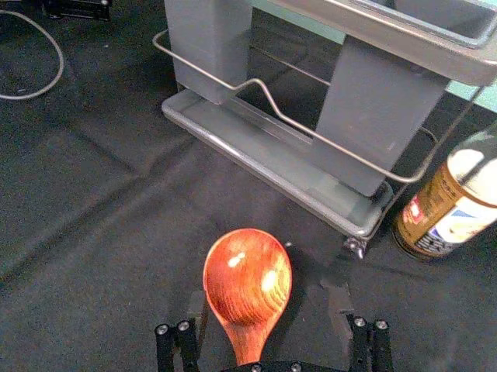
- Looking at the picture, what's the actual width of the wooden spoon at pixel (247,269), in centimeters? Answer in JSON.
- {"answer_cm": 5.8}
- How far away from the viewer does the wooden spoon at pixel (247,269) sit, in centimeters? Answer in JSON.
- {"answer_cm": 22.2}
